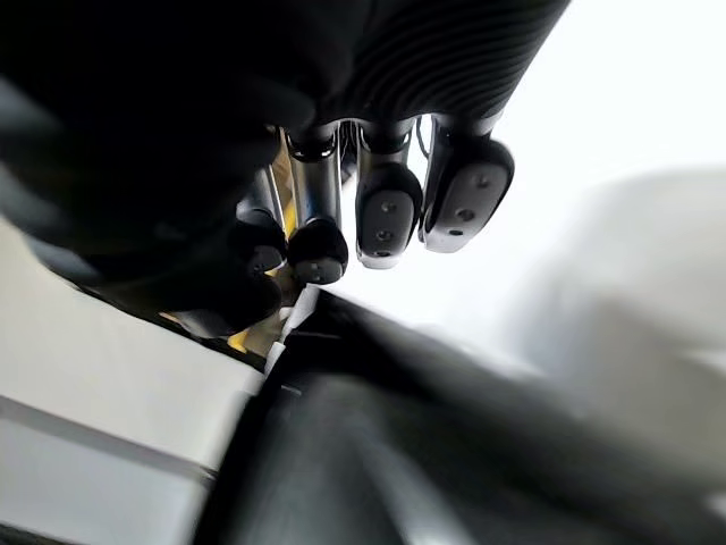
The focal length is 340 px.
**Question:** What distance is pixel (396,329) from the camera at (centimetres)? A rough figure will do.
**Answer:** around 12 centimetres

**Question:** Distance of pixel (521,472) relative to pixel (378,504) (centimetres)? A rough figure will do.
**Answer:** around 4 centimetres

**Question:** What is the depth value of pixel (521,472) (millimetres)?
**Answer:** around 85 millimetres

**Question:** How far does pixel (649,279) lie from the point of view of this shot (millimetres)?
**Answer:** around 93 millimetres

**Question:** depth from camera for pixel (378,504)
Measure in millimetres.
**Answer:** around 78 millimetres

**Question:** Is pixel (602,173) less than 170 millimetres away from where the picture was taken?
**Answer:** yes

